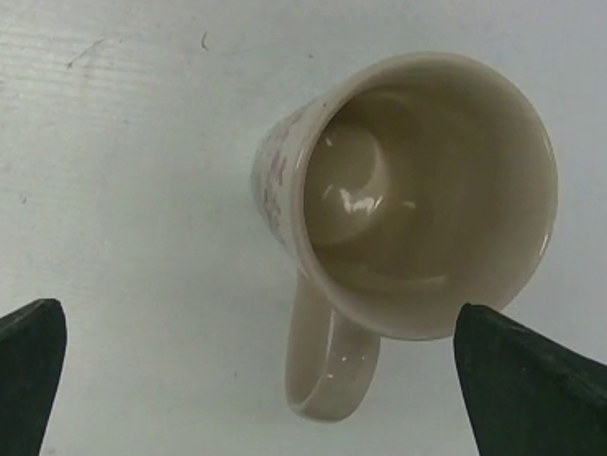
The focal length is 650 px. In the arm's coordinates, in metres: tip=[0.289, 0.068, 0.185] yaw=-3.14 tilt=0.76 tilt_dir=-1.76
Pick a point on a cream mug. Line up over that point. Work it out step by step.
Cream mug: at (404, 189)
Spot straight below the gripper: (199, 225)
Gap right in the picture ≈ 0.101 m
Gap up in the picture ≈ 0.019 m
Picture right, in the arm's axes = (cos(yaw), sin(yaw)) = (cos(-3.14), sin(-3.14)) = (-1.000, -0.002)
Picture up, in the arm's axes = (-sin(yaw), cos(yaw)) = (0.002, -1.000)
Move = gap right × picture right + gap up × picture up = 0.101 × (-1.000, -0.002) + 0.019 × (0.002, -1.000) = (-0.101, -0.019) m
Goal = tip + move = (0.289, 0.068) + (-0.101, -0.019) = (0.188, 0.049) m
Distance to move = √((-0.101)² + (-0.019)²) = 0.103 m
Lined up already (within 0.02 m)? 0.103 ≥ 0.02, so no
